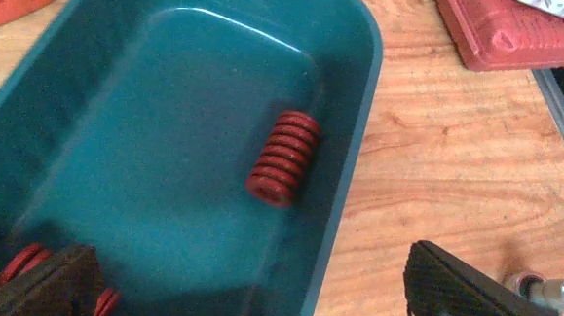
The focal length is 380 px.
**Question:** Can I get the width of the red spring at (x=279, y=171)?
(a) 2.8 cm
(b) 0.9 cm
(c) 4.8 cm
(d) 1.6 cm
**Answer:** a

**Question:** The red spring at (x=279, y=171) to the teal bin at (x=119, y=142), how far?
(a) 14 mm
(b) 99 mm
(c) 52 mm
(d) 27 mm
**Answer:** b

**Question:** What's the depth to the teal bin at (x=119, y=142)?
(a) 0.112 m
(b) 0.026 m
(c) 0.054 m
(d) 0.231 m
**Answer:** d

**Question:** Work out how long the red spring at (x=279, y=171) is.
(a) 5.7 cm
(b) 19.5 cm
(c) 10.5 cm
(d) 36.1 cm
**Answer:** a

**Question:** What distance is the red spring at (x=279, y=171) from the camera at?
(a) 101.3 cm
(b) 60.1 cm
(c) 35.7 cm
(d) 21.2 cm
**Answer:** d

